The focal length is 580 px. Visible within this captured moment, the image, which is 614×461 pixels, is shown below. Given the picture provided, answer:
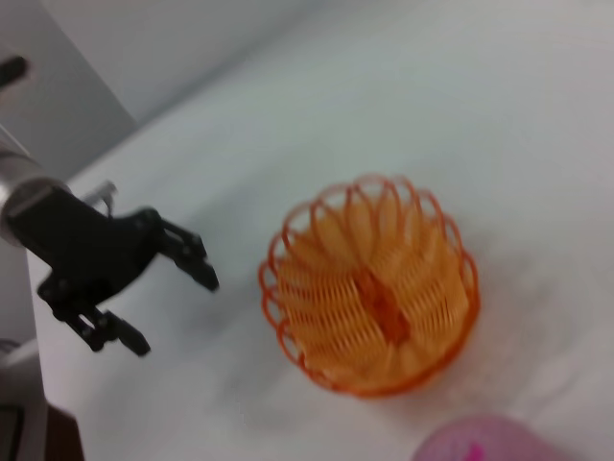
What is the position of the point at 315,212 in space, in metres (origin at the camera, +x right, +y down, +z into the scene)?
(0.002, -0.014, 0.409)

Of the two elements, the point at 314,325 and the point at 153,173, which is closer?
the point at 314,325

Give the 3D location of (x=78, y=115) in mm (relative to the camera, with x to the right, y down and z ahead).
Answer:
(-325, -161, 811)

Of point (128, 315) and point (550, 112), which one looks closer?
point (550, 112)

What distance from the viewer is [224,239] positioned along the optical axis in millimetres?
507

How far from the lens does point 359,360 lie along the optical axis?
1.079 feet

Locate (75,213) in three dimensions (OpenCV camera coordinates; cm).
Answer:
(-15.4, -1.2, 38.0)

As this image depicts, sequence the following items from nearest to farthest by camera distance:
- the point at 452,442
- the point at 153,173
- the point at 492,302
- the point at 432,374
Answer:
the point at 452,442 < the point at 432,374 < the point at 492,302 < the point at 153,173

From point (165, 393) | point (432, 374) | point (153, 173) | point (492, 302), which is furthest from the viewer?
point (153, 173)

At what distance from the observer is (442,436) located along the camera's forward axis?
24.0cm

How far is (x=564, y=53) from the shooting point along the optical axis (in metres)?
0.469

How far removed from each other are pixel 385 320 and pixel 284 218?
6.60 inches

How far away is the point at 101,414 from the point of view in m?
0.421

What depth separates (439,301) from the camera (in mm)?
329

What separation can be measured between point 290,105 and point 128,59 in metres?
0.266

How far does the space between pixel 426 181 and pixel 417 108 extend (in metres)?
0.107

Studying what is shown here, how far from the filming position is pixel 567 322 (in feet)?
0.981

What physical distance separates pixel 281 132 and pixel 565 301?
0.366m

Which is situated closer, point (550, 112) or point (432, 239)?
point (432, 239)

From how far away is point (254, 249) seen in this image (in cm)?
47.5

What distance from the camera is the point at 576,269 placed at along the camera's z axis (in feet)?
1.045

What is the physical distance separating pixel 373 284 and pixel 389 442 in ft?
0.342

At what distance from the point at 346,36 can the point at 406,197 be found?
35.0 centimetres
